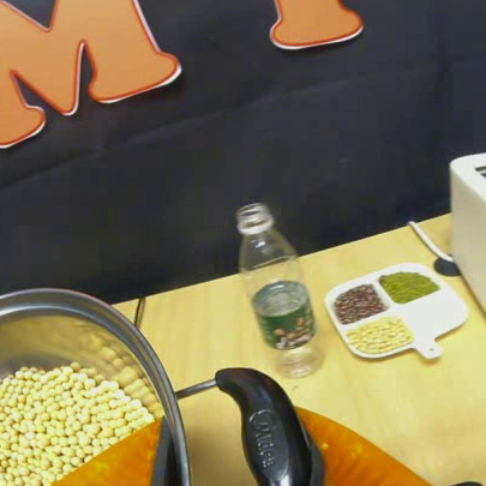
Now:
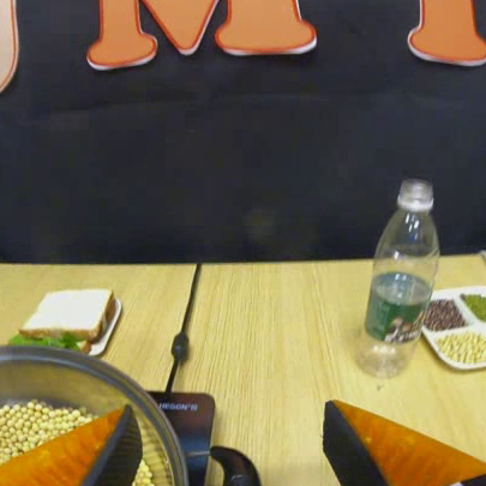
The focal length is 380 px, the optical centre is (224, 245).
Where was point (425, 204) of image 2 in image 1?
[263, 225]
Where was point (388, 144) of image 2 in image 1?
[282, 143]
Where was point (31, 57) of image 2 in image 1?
out of view
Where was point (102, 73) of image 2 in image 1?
[8, 151]
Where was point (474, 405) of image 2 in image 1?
[390, 393]
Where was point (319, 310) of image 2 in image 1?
[242, 321]
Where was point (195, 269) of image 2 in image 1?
[138, 304]
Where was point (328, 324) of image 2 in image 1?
[250, 333]
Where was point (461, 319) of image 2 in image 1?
[379, 304]
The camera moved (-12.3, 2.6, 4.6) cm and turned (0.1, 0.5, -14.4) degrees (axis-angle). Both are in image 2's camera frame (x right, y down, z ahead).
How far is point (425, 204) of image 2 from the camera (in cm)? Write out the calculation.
Same point in image 1: (263, 225)
Lens distortion: too large to triangulate
Estimated depth ≈ 26.5 cm
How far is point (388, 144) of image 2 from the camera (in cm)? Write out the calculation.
Same point in image 1: (282, 143)
Lens distortion: too large to triangulate
Estimated depth ≈ 52.1 cm
